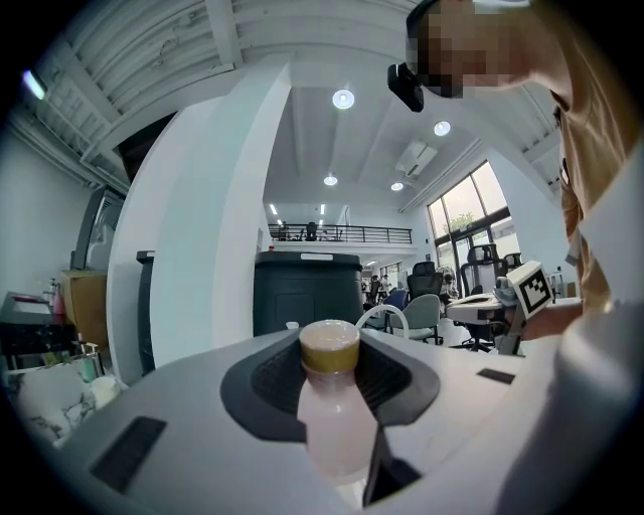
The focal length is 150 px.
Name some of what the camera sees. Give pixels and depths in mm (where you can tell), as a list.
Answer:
- tan cap (330, 348): 73 mm
- small pale-pink bottle (332, 417)

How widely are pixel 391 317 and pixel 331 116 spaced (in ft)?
16.40

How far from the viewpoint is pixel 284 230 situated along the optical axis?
5.97 metres

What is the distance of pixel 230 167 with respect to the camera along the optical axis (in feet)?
1.10

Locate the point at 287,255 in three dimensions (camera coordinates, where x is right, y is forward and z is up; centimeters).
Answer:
(-14.0, 56.4, -0.1)

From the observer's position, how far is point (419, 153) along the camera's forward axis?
3.81 meters

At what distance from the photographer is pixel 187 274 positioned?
0.27m

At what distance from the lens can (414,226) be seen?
240.65 inches

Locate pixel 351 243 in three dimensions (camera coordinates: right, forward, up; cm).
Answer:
(105.2, 584.6, 46.2)

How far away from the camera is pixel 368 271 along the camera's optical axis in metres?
6.41

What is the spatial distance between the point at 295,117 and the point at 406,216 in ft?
18.97

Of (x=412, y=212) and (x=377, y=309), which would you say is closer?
(x=377, y=309)

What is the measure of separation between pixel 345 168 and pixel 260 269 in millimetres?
5657

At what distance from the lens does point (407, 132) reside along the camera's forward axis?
3.51 m

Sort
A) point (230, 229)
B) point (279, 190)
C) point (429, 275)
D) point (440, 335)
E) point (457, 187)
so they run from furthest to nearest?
point (279, 190), point (457, 187), point (440, 335), point (429, 275), point (230, 229)

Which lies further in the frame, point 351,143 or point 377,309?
point 351,143

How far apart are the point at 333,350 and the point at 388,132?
18.130 ft

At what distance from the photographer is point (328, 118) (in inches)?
136.28
